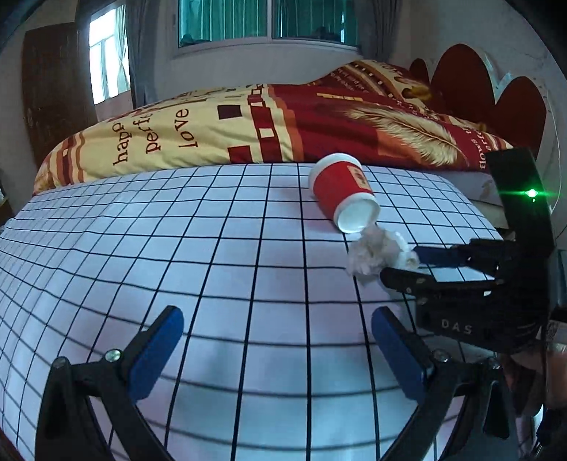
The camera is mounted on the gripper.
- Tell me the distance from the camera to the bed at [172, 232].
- 24.0 cm
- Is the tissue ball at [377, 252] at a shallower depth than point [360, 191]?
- yes
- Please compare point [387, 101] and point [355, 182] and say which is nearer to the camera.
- point [355, 182]
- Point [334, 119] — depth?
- 39.8 cm
